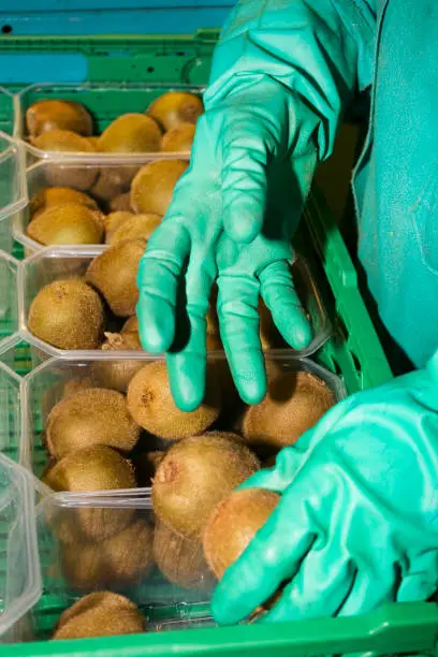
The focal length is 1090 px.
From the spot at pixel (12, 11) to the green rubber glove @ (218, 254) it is 347 mm.
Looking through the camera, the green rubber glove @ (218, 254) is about 607 mm away.
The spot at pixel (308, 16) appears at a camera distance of 653 mm.
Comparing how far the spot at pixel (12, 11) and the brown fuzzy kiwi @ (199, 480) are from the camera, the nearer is the brown fuzzy kiwi @ (199, 480).
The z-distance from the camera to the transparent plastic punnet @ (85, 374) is 656 mm.
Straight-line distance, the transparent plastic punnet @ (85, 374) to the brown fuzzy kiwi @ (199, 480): 122 mm.
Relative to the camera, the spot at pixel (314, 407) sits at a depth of 621 mm.
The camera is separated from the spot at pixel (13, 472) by 577 mm.
